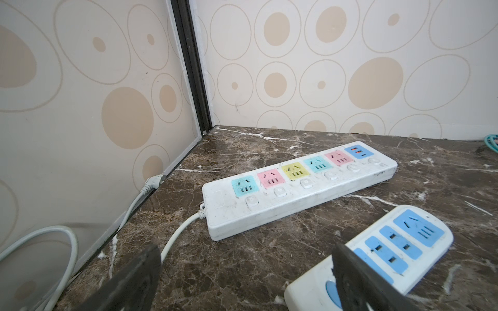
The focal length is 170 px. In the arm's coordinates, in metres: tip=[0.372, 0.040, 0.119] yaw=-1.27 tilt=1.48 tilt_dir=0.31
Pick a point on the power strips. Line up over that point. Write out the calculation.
Power strips: at (296, 185)
Spot straight below the gripper: below the picture
Gap right in the picture ≈ 0.070 m
Gap up in the picture ≈ 0.137 m
Picture right, in the arm's axes = (cos(yaw), sin(yaw)) = (cos(-1.27), sin(-1.27)) = (0.296, -0.955)
Picture up, in the arm's axes = (-sin(yaw), cos(yaw)) = (0.955, 0.296)
Move = gap right * picture right + gap up * picture up = 0.070 * (0.296, -0.955) + 0.137 * (0.955, 0.296) = (0.152, -0.026) m
New position = tip + move = (0.372, 0.040) + (0.152, -0.026) = (0.524, 0.014) m
Distance to move = sqrt(0.152^2 + (-0.026)^2) = 0.154 m
Lined up before the move (within 0.02 m)? 0.154 >= 0.02, so no
